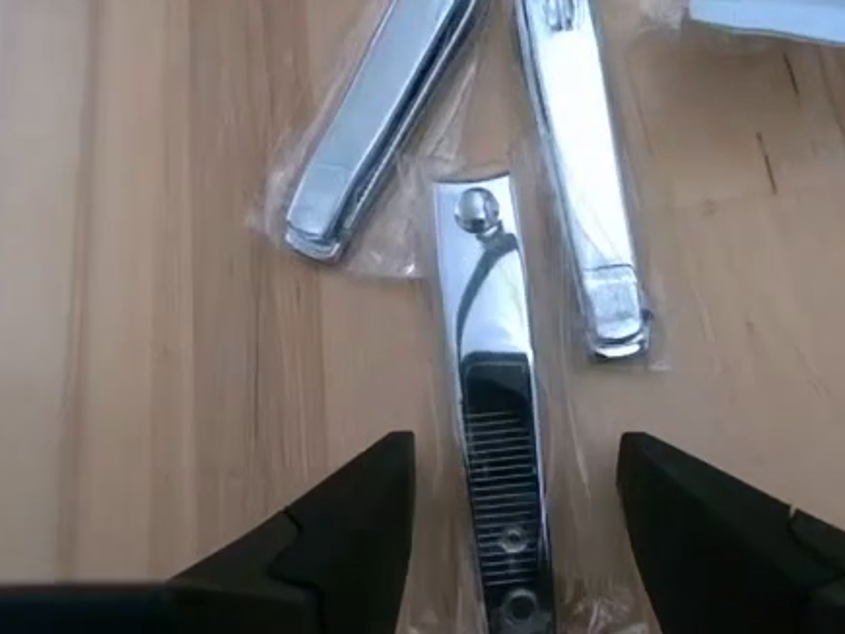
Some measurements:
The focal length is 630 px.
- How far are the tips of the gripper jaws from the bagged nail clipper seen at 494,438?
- 0.8 centimeters.
